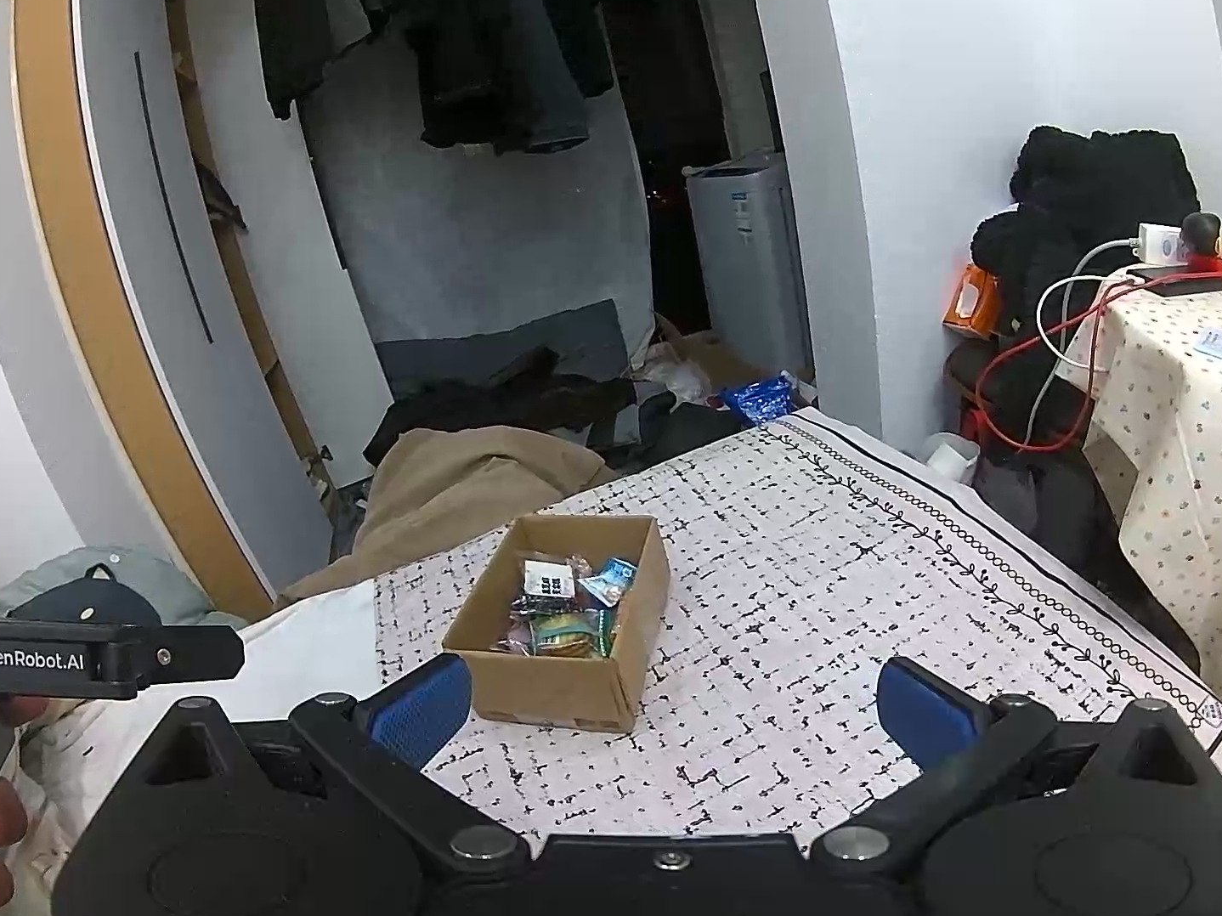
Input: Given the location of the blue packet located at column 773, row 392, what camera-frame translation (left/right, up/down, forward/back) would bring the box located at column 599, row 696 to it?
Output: right 30.1 centimetres, up 41.9 centimetres and forward 101.0 centimetres
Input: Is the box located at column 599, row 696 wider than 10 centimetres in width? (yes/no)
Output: yes
